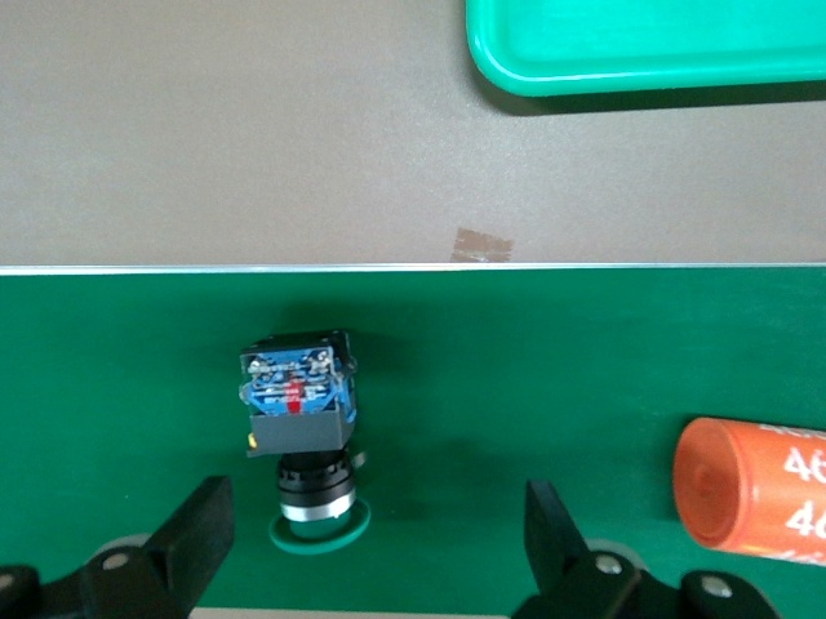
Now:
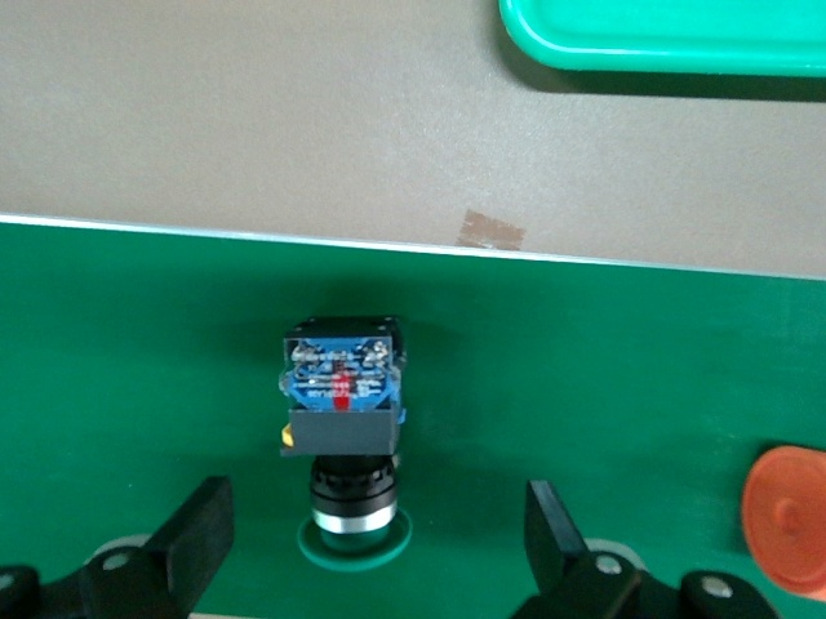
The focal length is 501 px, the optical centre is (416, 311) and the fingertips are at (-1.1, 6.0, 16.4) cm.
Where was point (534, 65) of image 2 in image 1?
[506, 94]
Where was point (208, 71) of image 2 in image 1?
[217, 125]
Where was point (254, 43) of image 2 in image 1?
[257, 96]
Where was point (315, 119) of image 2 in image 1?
[315, 158]
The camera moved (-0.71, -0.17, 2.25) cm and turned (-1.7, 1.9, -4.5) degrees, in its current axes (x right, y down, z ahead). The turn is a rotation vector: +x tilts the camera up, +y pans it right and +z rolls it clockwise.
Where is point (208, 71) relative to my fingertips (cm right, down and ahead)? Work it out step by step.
Match in image 1: (217, 125)
Lens distortion: small
With the camera's turn undone = (217, 125) rotated by (1.7, -1.9, 4.5) degrees = (211, 89)
Disparity in y = 89 - 71 = 18 px
Pixels from centre = 89 - 311 = -222 px
Depth = (focal length * move down - pixels from centre * move ahead) / disparity = (501 * (-0.17) - (-222) * 2.25) / 18 = (-85.17 - (-499.5)) / 18 = 414.33 / 18 = 23.0 cm
Right of the camera ≈ -9.7 cm
Down from the camera ≈ -11.2 cm
Offset = (right, down, depth) - fingertips = (-9.7, -11.2, 23.0) - (-1.1, 6.0, 16.4) = (-8.6, -17.2, 6.6) cm
Between the fingers? no
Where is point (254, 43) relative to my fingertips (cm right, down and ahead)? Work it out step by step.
Match in image 1: (257, 96)
Lens distortion: small
With the camera's turn undone = (257, 96) rotated by (1.7, -1.9, 4.5) degrees = (255, 63)
Disparity in y = 63 - 43 = 20 px
Pixels from centre = 63 - 311 = -248 px
Depth = (focal length * move down - pixels from centre * move ahead) / disparity = (501 * (-0.17) - (-248) * 2.25) / 20 = (-85.17 - (-558)) / 20 = 472.83 / 20 = 23.6 cm
Right of the camera ≈ -7.7 cm
Down from the camera ≈ -12.8 cm
Offset = (right, down, depth) - fingertips = (-7.7, -12.8, 23.6) - (-1.1, 6.0, 16.4) = (-6.6, -18.8, 7.2) cm
Between the fingers? no
